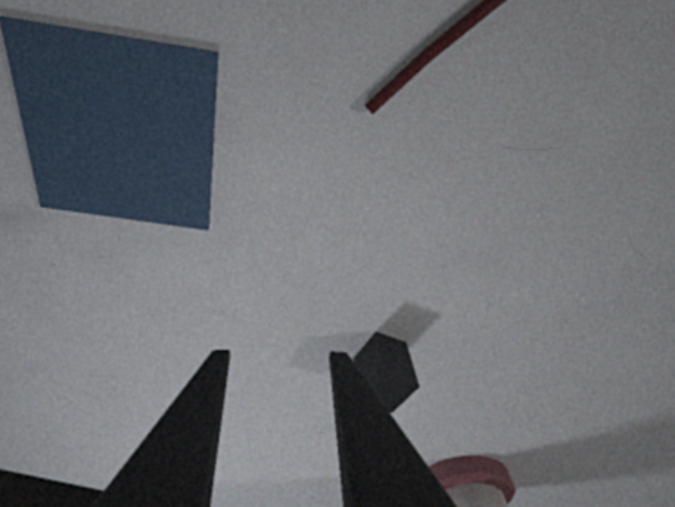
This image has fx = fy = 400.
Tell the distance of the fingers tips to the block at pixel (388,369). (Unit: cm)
15.8

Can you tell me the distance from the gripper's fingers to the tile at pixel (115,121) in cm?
15.6

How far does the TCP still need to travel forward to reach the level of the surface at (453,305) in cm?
11.8

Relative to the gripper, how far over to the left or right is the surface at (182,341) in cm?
left 8.0

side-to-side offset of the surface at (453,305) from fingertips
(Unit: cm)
right 12.3

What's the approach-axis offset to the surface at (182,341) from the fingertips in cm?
12.4

